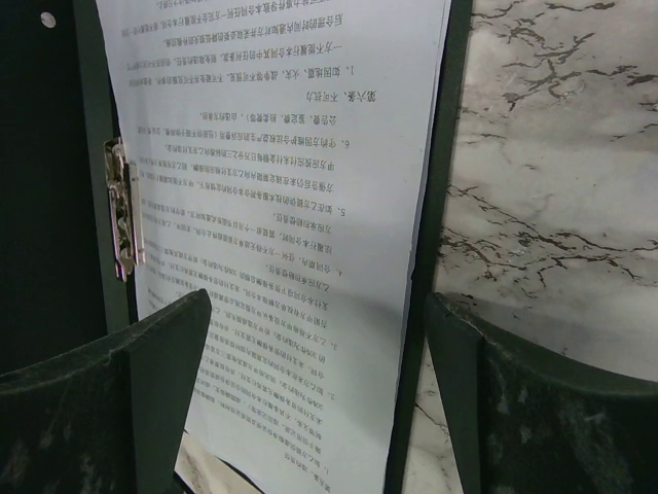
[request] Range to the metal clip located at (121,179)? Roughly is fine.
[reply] Estimated at 26 cm.
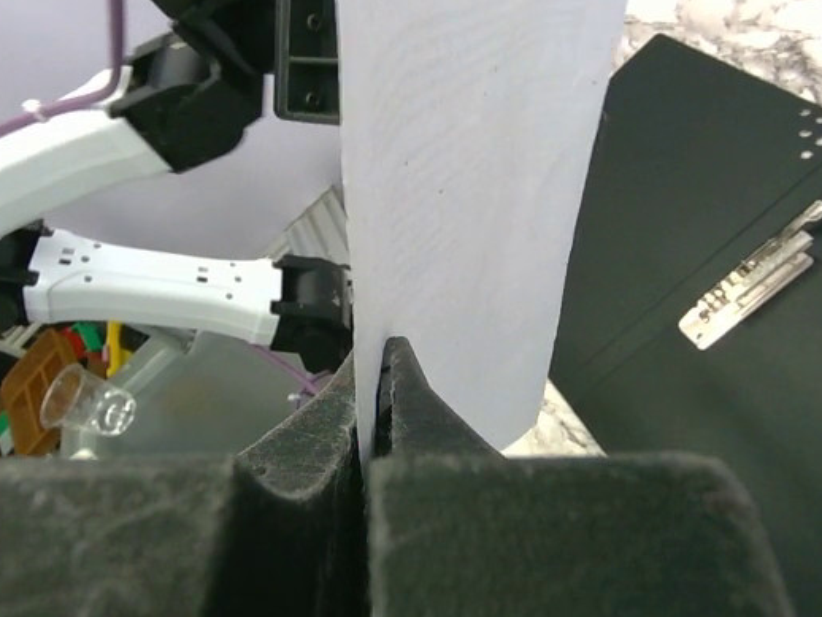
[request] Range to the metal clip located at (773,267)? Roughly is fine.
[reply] Estimated at 45 cm.
